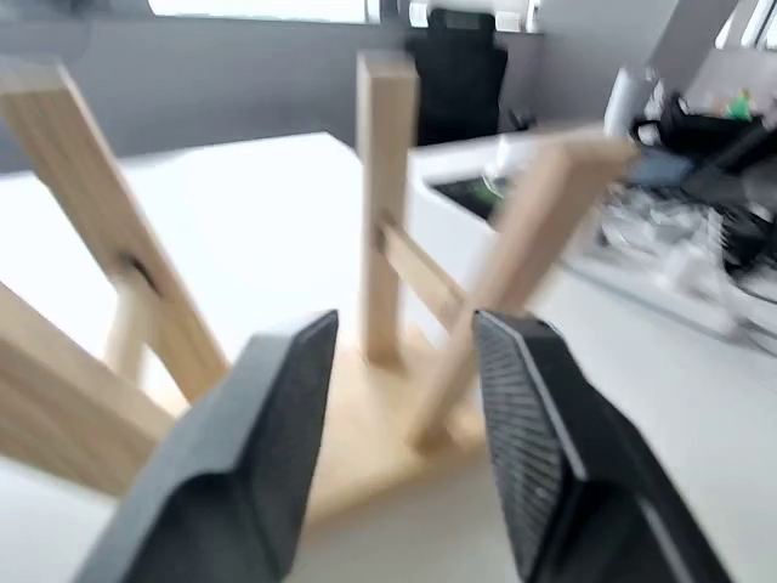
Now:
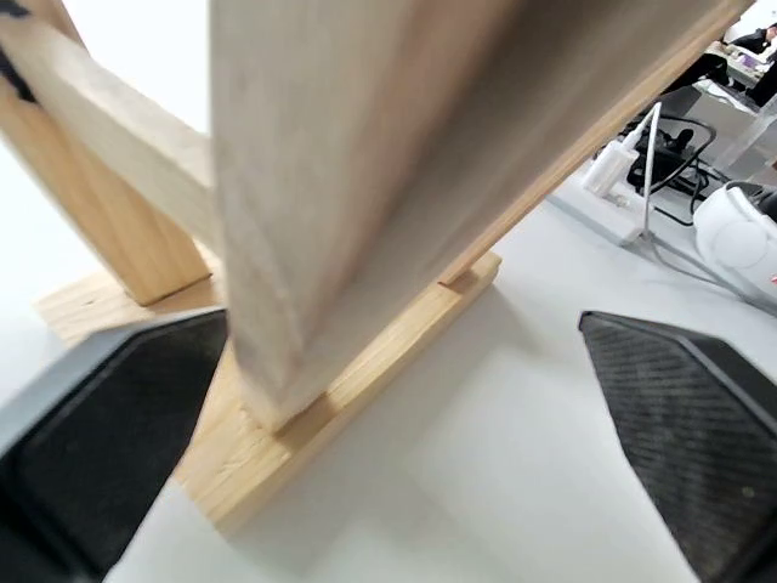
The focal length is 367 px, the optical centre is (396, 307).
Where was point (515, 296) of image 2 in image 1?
[603, 390]
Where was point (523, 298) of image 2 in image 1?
[611, 391]
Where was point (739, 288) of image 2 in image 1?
out of view
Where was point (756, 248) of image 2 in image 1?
out of view
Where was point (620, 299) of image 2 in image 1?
[715, 388]
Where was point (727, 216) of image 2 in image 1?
out of view
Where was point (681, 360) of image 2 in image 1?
on the gripper
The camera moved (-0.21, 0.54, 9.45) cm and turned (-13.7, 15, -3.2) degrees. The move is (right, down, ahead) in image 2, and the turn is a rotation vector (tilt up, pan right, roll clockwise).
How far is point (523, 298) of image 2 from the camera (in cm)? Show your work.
Match in image 1: (611, 391)
Lens distortion: small
Corrected for the turn = (611, 391) rotated by (13.7, -15, 3.2) degrees = (491, 305)
Shift in x = 491 − 523 = -32 px
Pixels from centre = 491 − 396 = 95 px
Depth = (focal length × move right − pixels from centre × move ahead) ÷ shift = (367 × (-0.21) − 95 × 9.45) ÷ (-32) = (-77.07 − 897.75) ÷ (-32) = -974.82 ÷ (-32) = 30.5 cm
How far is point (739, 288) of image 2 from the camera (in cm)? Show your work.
Match in image 1: out of view, so can't triangulate
Depth by eye ≈ 39.7 cm
